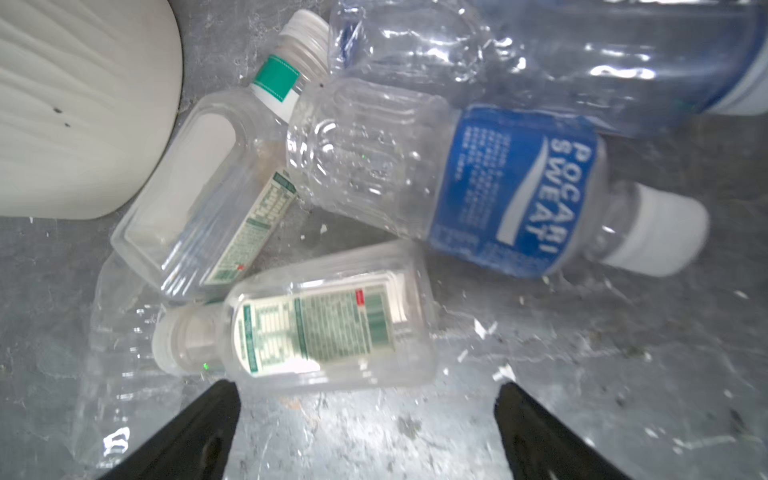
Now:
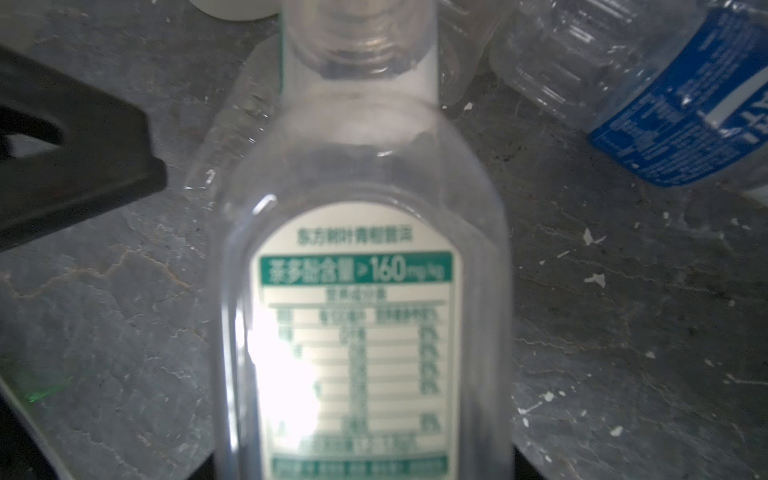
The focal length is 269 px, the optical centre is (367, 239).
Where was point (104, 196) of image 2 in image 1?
moved
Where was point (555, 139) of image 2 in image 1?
hidden
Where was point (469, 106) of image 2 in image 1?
[324, 228]
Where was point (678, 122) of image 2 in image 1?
[478, 243]
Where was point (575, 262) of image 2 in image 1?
[477, 361]
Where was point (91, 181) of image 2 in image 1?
moved
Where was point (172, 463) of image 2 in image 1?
out of view
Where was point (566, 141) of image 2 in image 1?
hidden
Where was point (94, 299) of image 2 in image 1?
out of view
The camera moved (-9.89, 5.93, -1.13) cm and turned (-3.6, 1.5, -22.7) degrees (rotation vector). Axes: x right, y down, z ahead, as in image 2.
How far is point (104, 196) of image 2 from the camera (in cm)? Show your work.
Same point in image 1: it moved, so can't triangulate
Depth ~ 6.2 cm
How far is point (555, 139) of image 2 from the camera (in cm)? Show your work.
Same point in image 1: hidden, so can't triangulate
Depth ~ 17.5 cm
